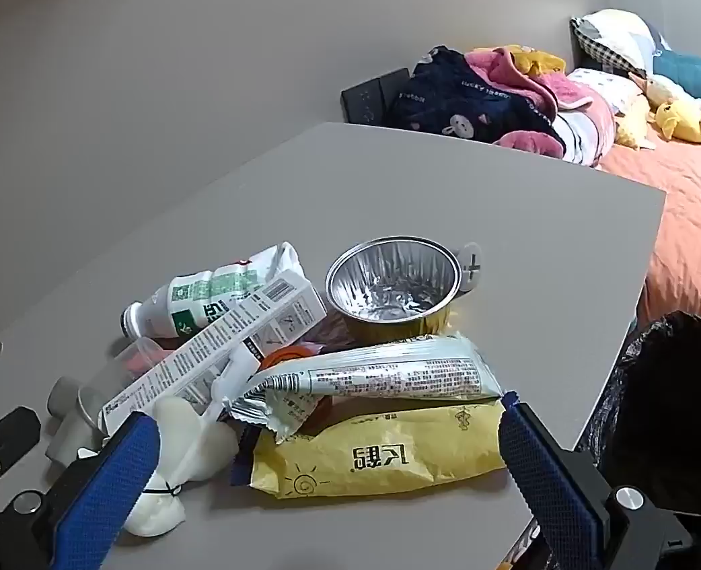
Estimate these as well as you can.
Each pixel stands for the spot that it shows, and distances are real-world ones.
The distance of point column 616, row 272 from point column 424, row 565 is about nine inches.
Looking through the camera, point column 616, row 272 is about ten inches away.
Point column 305, row 381 has a depth from the camera of seven inches.
For point column 230, row 287 versus point column 597, row 183, the deeper object is point column 597, row 183.
Looking at point column 424, row 565 and point column 124, row 69, the one further back is point column 124, row 69.
The range from the camera to point column 554, row 106 is twenty-three inches.
